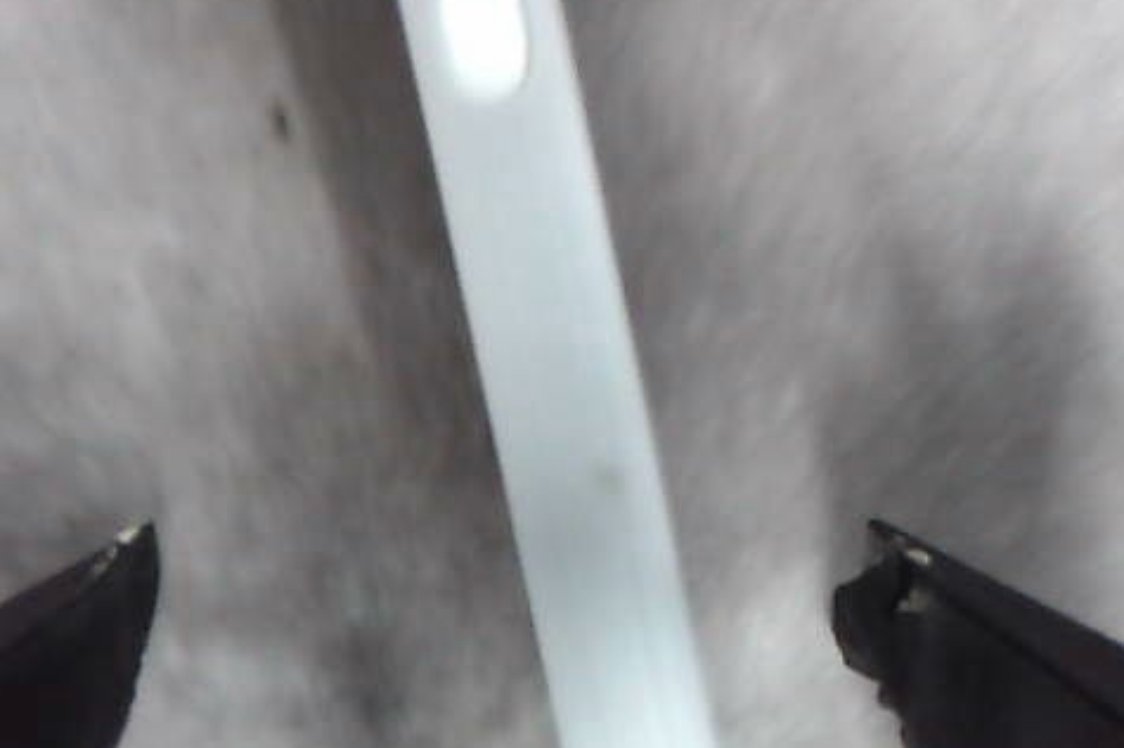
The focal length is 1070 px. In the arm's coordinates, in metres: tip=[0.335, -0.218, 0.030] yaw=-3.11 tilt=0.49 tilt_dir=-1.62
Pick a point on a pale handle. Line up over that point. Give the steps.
Pale handle: pixel (540, 370)
Going straight down, the gripper lands at: (514, 592)
Error right in the picture ≈ 0.003 m
Error up in the picture ≈ 0.027 m
Picture right, in the arm's axes = (cos(yaw), sin(yaw)) = (cos(-3.11), sin(-3.11)) = (-1.000, -0.032)
Picture up, in the arm's axes = (-sin(yaw), cos(yaw)) = (0.032, -1.000)
Move = error right × picture right + error up × picture up = 0.003 × (-1.000, -0.032) + 0.027 × (0.032, -1.000) = (-0.002, -0.027) m
New position = tip + move = (0.335, -0.218) + (-0.002, -0.027) = (0.333, -0.245) m
Distance to move = √((-0.002)² + (-0.027)²) = 0.027 m
Lined up already (within 0.02 m)? 0.027 ≥ 0.02, so no
